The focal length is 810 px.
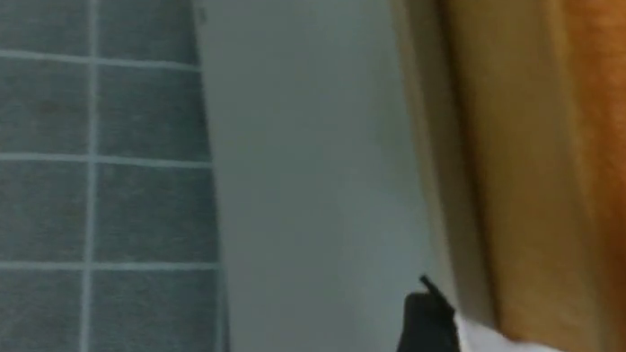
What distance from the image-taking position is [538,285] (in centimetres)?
13.1

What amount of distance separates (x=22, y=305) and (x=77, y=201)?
39 millimetres

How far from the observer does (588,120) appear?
0.386ft

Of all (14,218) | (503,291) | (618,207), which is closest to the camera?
(618,207)

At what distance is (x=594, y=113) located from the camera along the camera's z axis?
0.385 ft

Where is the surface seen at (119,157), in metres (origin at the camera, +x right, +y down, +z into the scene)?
(-0.071, -0.007, 0.301)

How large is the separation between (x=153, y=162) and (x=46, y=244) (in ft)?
0.154

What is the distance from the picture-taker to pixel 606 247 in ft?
0.379

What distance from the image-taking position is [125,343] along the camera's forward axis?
0.951 feet

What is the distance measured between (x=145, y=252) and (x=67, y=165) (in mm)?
41

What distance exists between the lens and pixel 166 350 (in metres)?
0.294

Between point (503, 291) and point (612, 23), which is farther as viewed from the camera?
point (503, 291)

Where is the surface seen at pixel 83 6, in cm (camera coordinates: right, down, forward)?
(-8.5, -6.3, 30.7)

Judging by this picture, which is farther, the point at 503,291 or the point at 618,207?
the point at 503,291

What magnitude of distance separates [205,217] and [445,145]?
17.6 cm

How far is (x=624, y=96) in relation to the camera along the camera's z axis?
0.387ft

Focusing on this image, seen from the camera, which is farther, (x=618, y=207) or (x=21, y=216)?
(x=21, y=216)

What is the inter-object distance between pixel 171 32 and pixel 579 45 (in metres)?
0.222

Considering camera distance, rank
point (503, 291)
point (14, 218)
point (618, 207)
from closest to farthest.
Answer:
point (618, 207)
point (503, 291)
point (14, 218)

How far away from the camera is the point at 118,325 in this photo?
290 millimetres

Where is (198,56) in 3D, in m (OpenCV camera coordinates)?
(-0.045, -0.047, 0.319)

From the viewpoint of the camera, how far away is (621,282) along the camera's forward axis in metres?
0.115
